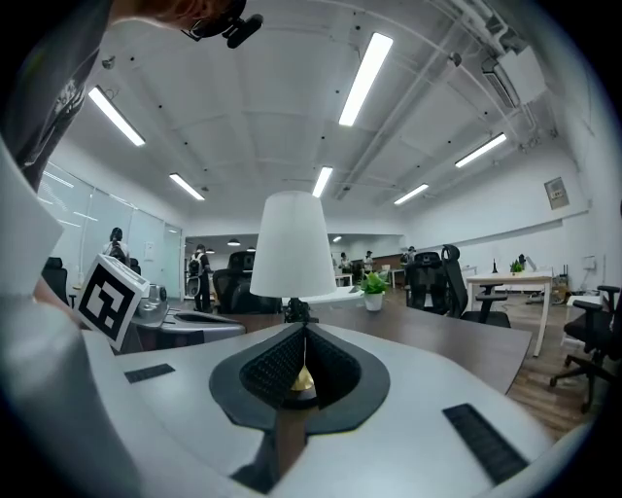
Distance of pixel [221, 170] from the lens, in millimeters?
Roughly 2973 millimeters.
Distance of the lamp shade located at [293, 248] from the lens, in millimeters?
Roughly 201 millimeters.
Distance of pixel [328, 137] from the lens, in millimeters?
Roughly 2375 millimeters.
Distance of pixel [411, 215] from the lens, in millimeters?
Roughly 4407 millimeters.
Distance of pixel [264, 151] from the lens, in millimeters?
Roughly 2628 millimeters.
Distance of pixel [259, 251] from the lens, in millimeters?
Roughly 213 millimeters.
